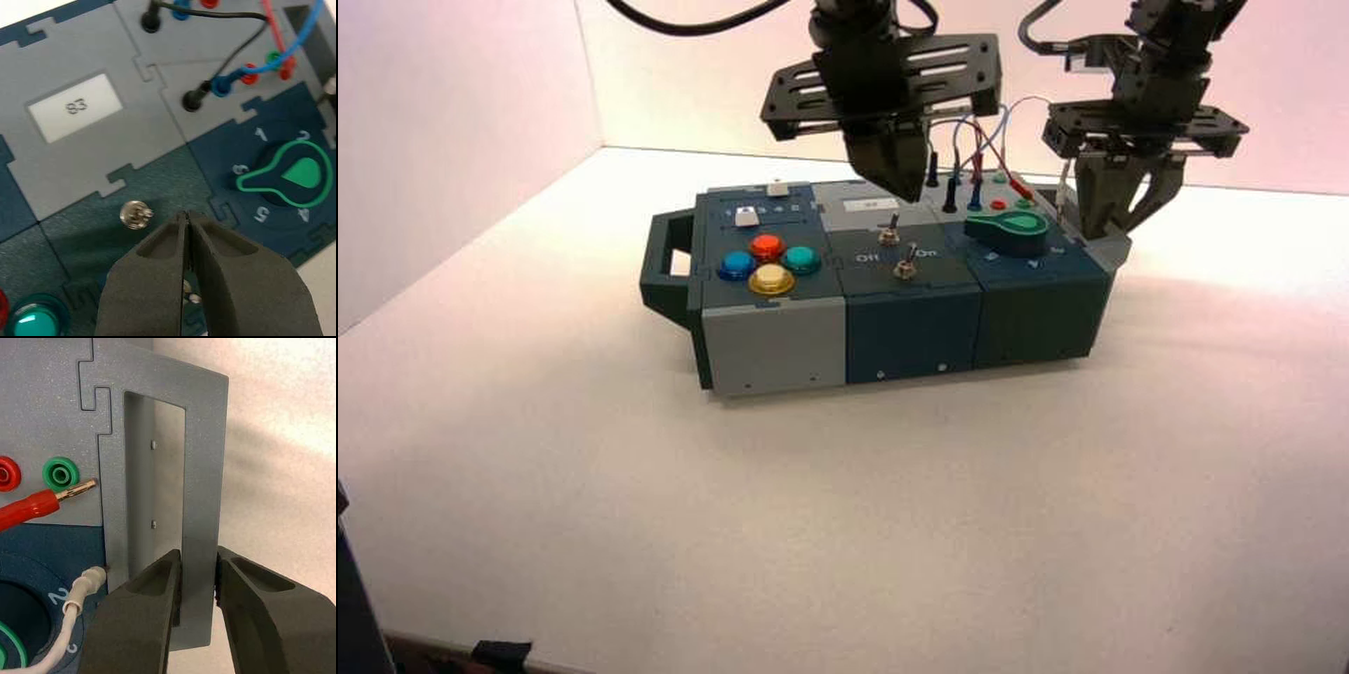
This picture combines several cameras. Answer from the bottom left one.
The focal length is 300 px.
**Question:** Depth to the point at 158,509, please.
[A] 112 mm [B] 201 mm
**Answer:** B

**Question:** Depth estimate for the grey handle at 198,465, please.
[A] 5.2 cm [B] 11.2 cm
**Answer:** B

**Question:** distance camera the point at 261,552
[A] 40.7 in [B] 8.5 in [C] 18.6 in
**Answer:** B

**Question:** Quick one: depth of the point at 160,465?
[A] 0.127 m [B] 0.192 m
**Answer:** B

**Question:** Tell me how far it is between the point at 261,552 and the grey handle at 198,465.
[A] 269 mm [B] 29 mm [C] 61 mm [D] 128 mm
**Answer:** D

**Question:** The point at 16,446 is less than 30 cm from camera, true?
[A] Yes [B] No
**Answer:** A

